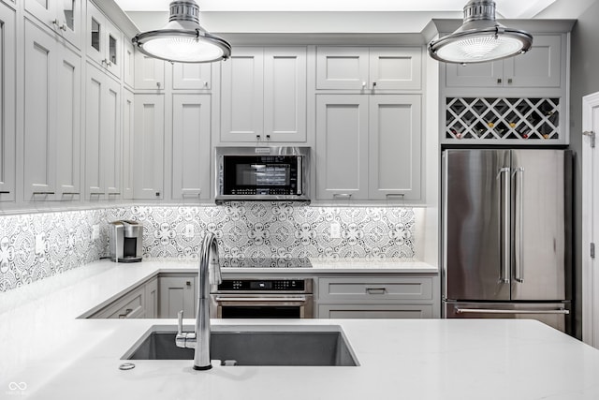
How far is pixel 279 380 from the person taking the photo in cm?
124

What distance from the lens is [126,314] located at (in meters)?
2.79

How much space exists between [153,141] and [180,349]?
8.12 feet

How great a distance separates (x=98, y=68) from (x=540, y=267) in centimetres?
323

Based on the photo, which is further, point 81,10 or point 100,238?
point 100,238

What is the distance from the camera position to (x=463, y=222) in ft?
11.2

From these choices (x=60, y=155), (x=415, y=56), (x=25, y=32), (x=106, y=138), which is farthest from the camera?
(x=415, y=56)

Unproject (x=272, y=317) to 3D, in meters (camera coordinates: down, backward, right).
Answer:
(0.83, -3.51, -0.19)

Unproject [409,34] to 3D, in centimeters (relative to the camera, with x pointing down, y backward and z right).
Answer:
(-126, -376, 84)

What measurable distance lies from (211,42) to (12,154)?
38.3 inches

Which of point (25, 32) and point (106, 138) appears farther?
point (106, 138)

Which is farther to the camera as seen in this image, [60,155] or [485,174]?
[485,174]

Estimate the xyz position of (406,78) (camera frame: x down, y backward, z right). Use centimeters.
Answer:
(-96, -387, 84)

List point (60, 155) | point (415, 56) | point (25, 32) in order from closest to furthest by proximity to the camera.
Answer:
point (25, 32) < point (60, 155) < point (415, 56)

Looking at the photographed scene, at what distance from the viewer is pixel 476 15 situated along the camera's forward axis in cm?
193

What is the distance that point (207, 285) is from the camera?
4.42 feet

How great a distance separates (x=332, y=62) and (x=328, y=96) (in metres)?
0.27

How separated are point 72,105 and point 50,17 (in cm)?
49

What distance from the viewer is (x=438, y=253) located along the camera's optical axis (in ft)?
11.6

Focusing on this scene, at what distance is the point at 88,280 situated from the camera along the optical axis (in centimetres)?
291

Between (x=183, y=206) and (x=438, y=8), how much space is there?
2.66 m

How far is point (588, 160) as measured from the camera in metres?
3.32

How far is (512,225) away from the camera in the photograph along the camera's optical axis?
3.41 metres
